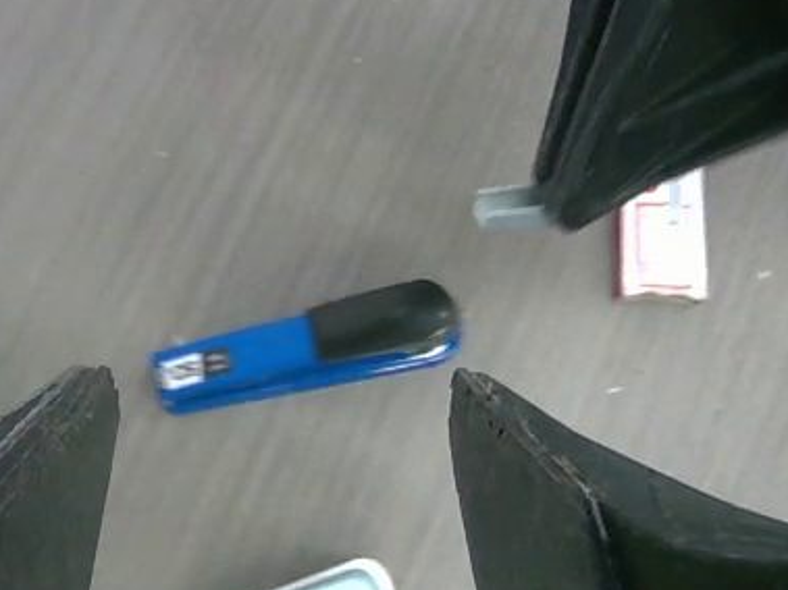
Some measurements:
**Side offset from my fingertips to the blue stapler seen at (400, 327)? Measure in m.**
0.049 m right

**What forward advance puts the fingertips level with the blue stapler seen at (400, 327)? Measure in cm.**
13.1 cm

